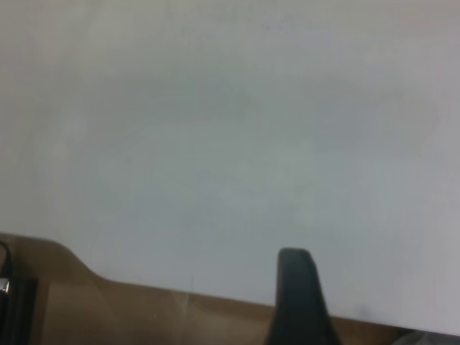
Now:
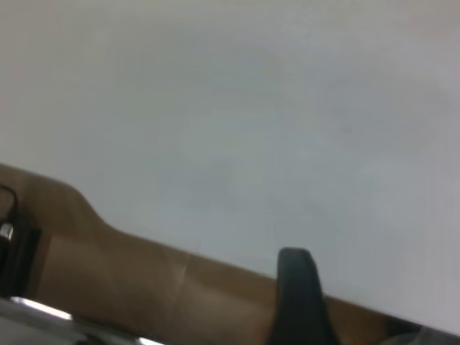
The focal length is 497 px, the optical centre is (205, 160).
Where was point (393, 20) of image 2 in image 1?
[351, 34]
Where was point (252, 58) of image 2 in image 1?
[220, 89]
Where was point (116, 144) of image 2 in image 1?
[97, 193]
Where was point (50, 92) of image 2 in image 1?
[25, 150]
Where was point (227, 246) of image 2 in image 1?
[221, 280]
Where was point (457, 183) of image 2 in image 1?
[437, 185]
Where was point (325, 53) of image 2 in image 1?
[290, 75]
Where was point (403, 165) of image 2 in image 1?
[382, 175]
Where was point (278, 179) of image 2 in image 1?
[262, 206]
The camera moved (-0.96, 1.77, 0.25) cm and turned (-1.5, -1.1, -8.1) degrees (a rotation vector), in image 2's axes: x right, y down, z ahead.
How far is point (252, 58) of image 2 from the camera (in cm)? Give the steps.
Match in image 1: (220, 89)
Lens distortion: small
Without the rotation = (220, 89) rotated by (1.5, 1.1, 8.1) degrees = (240, 79)
Parallax in y = 79 − 58 = 21 px
Pixels from centre = 79 − 160 = -81 px
Depth = (focal length × move down − pixels from centre × move ahead) ÷ parallax = (497 × 1.77 − (-81) × 0.25) ÷ 21 = (879.69 − (-20.25)) ÷ 21 = 899.94 ÷ 21 = 42.9 cm
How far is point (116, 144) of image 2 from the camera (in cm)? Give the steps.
Match in image 1: (97, 193)
Lens distortion: small
Without the rotation = (97, 193) rotated by (1.5, 1.1, 8.1) degrees = (104, 165)
Parallax in y = 165 − 144 = 21 px
Pixels from centre = 165 − 160 = 5 px
Depth = (focal length × move down − pixels from centre × move ahead) ÷ parallax = (497 × 1.77 − 5 × 0.25) ÷ 21 = (879.69 − 1.25) ÷ 21 = 878.44 ÷ 21 = 41.8 cm
